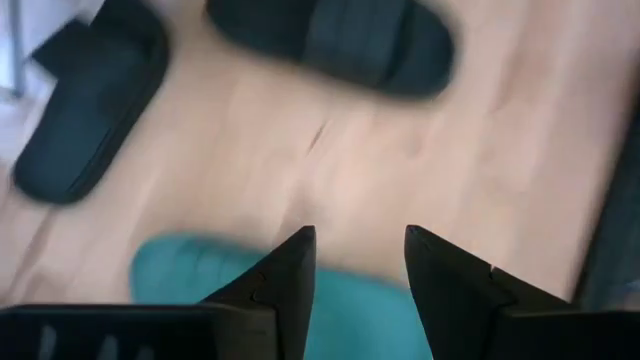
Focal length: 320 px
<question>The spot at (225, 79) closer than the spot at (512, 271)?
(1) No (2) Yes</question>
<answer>(1)</answer>
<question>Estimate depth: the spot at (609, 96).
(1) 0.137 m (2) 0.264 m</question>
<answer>(2)</answer>
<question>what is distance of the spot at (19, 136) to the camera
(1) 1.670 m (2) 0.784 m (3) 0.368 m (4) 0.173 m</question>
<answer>(3)</answer>
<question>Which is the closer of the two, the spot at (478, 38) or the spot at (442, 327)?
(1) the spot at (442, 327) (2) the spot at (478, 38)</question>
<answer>(1)</answer>
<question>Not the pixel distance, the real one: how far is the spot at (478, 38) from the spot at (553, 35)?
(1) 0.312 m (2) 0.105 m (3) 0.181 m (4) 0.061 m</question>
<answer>(4)</answer>
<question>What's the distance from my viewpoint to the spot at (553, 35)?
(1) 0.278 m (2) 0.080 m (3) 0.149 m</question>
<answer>(1)</answer>
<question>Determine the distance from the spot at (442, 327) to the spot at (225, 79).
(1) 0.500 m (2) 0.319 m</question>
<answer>(2)</answer>
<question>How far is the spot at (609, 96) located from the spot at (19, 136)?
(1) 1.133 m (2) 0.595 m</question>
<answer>(2)</answer>
